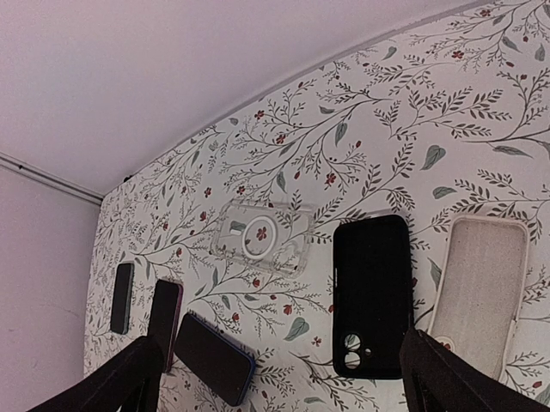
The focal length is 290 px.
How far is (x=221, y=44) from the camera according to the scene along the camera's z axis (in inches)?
15.04

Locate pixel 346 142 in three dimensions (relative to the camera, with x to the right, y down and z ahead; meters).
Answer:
(0.082, -0.072, 0.329)

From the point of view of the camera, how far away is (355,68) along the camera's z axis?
1.172 ft

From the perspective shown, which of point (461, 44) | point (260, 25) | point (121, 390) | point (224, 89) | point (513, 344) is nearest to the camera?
point (121, 390)

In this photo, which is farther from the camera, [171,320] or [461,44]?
[171,320]

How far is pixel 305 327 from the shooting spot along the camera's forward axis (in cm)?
28.5

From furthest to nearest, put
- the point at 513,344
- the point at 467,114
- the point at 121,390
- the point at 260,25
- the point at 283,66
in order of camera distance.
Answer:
1. the point at 283,66
2. the point at 260,25
3. the point at 467,114
4. the point at 513,344
5. the point at 121,390

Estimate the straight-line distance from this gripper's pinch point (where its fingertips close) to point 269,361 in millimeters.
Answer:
236

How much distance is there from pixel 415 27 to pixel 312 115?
0.196m

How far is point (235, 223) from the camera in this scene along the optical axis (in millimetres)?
394

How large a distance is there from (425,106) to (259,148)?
0.767 ft

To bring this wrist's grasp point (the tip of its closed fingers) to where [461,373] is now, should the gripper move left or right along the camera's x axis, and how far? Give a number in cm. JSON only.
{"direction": "right", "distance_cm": 4.9}

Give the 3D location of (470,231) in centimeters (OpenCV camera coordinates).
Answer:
(16.9, 2.3, 21.7)

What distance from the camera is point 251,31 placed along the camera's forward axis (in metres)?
0.365

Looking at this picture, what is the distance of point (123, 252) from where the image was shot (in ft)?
1.893

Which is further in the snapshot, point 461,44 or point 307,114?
point 307,114

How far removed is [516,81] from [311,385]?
1.263 feet

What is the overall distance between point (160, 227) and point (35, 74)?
0.384 m

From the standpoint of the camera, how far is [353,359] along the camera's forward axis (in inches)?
9.54

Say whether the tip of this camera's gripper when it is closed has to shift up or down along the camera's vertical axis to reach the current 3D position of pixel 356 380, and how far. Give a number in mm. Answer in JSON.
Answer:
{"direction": "down", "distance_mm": 113}

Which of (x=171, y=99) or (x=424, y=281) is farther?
(x=171, y=99)

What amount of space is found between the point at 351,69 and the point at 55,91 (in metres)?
0.525

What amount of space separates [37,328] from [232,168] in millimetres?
700

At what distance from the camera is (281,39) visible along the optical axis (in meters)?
0.381

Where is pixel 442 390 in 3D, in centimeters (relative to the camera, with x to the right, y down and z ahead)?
(5.1, 5.7, 6.7)

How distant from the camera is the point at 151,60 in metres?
0.397

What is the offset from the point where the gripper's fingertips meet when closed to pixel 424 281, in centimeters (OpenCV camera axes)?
(13.0, 1.7, 13.8)
